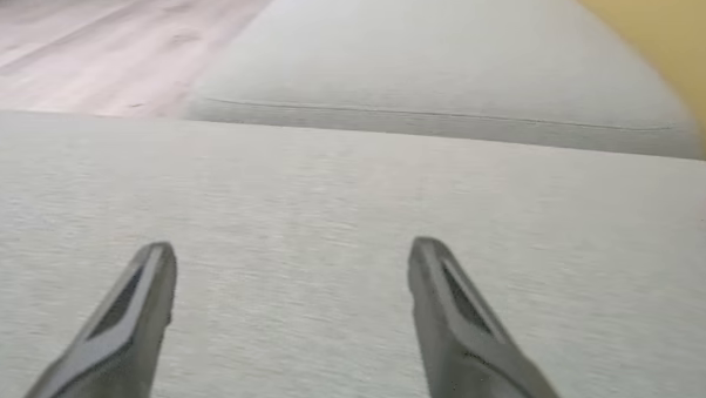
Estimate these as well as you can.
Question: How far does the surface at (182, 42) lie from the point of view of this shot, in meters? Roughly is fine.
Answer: Around 2.00 meters.

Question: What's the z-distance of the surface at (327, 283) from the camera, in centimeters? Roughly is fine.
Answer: Around 26 centimeters.

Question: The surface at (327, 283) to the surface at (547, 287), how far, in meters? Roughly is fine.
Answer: Around 0.10 meters.

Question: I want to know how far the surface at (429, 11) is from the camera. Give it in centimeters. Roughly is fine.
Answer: Around 84 centimeters.

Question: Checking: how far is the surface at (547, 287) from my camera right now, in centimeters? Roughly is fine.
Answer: Around 27 centimeters.

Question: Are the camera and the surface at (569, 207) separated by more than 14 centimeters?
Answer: Yes.

